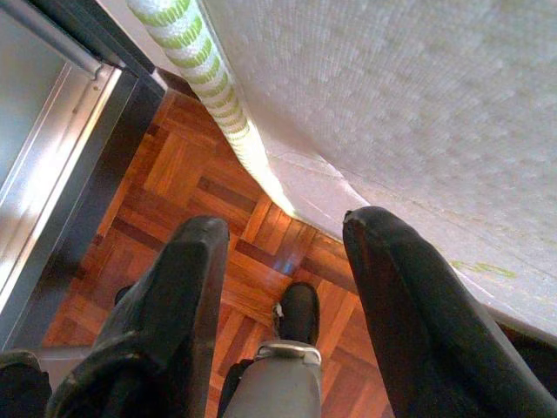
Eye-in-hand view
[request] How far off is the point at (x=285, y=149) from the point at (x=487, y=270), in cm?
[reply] Approximately 12.1 cm.
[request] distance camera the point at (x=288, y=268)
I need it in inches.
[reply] Approximately 26.4 in.
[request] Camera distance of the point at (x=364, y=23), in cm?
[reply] Approximately 7.0 cm.
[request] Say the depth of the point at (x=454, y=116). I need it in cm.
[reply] Approximately 7.8 cm.
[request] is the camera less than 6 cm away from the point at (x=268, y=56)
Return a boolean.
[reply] False
